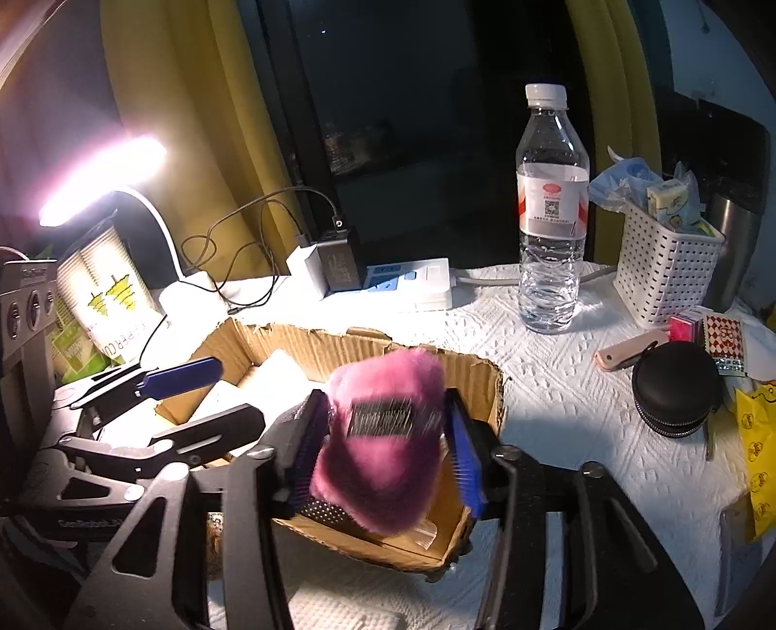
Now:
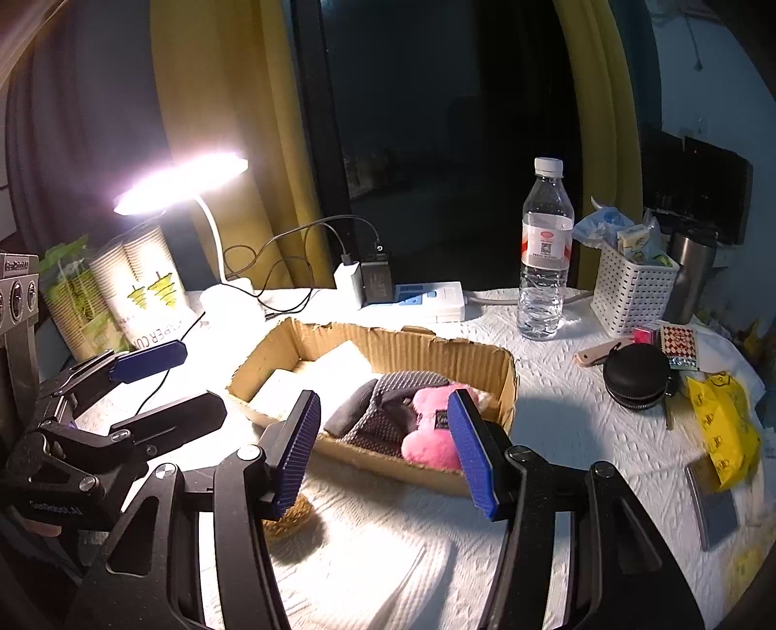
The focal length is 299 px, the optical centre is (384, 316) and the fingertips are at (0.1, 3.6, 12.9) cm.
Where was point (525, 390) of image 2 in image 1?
[525, 409]
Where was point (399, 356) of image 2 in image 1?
[350, 365]
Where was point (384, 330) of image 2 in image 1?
[327, 333]
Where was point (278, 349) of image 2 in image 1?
[221, 356]
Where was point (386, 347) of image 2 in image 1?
[333, 353]
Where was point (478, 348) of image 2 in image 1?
[451, 359]
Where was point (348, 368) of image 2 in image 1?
[284, 381]
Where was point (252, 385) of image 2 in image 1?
[192, 399]
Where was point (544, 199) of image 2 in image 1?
[545, 142]
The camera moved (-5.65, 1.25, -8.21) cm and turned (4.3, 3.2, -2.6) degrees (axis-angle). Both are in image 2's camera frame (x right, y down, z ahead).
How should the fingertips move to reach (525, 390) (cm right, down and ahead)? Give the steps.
In image 1: (525, 409)
Lens distortion: noticeable, but triangulation still works here
Without the rotation = (525, 409) rotated by (-4.3, -3.2, 2.6) degrees = (504, 438)
Disparity in y = 438 - 390 = 48 px
Pixels from centre = 438 - 316 = 122 px
Depth = (focal length * move down - pixels from centre * move ahead) / disparity = (299 * 1.25 - 122 * (-8.21)) / 48 = (373.75 - (-1001.62)) / 48 = 1375.37 / 48 = 28.7 cm
Right of the camera: about 15.0 cm
Down from the camera: about 8.0 cm
From the fingertips = (right, down, depth) - fingertips = (15.0, 8.0, 28.7) - (0.1, 3.6, 12.9) = (14.9, 4.4, 15.8) cm
Between the fingers? no
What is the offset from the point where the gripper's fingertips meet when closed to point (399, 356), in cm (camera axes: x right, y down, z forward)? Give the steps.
In image 1: (350, 365)
Lens distortion: small
Without the rotation = (350, 365) rotated by (-4.3, -3.2, 2.6) degrees = (330, 387)
Disparity in x = 330 - 399 = -69 px
Pixels from centre = 330 - 384 = -54 px
Depth = (focal length * move right - pixels from centre * move ahead) / disparity = (299 * (-5.65) - (-54) * (-8.21)) / (-69) = (-1689.35 - 443.34) / (-69) = -2132.69 / (-69) = 30.9 cm
Right of the camera = (x - centre x) * depth / focal length = (399 - 384) * 30.9 / 299 = 1.6 cm
Down from the camera = (y - centre y) * depth / focal length = (356 - 316) * 30.9 / 299 = 4.1 cm
From the fingertips = (right, down, depth) - fingertips = (1.6, 4.1, 30.9) - (0.1, 3.6, 12.9) = (1.5, 0.5, 18.0) cm
Between the fingers? no
